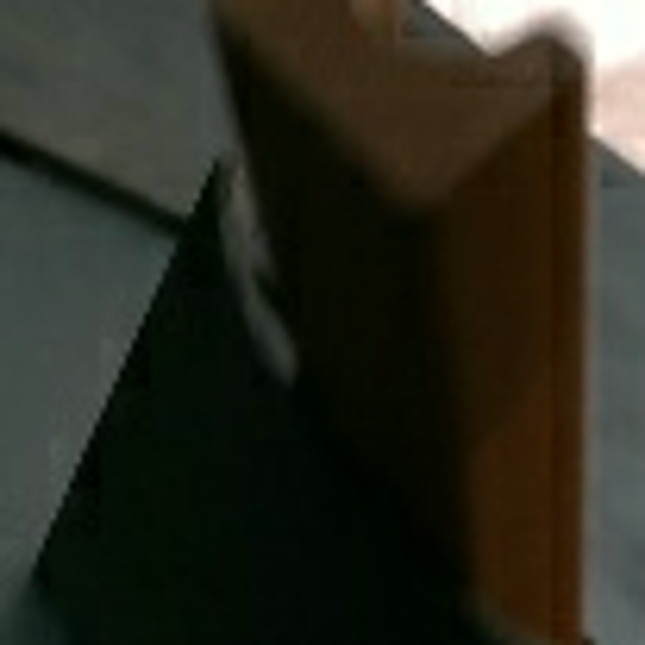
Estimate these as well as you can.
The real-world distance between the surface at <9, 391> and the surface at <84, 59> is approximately 0.200 m.
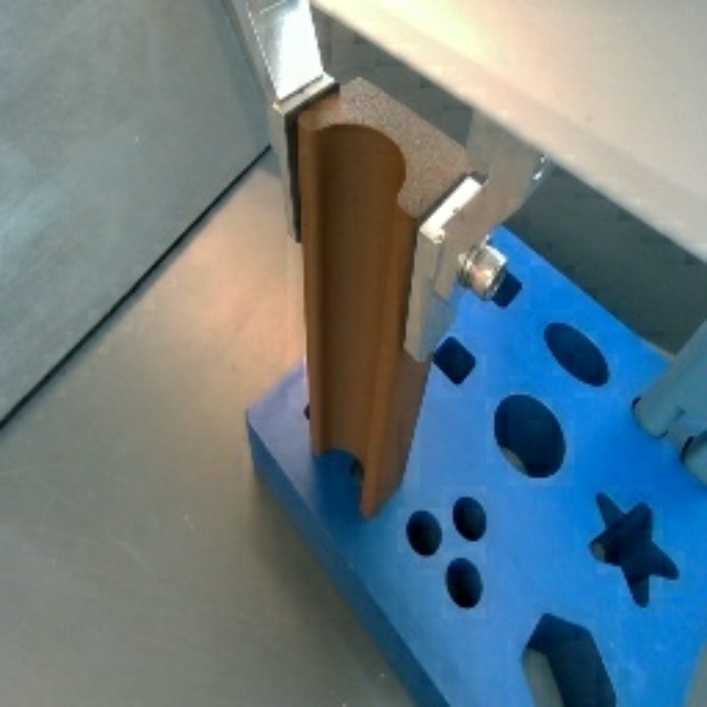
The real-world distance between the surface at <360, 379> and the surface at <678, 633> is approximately 0.187 m.
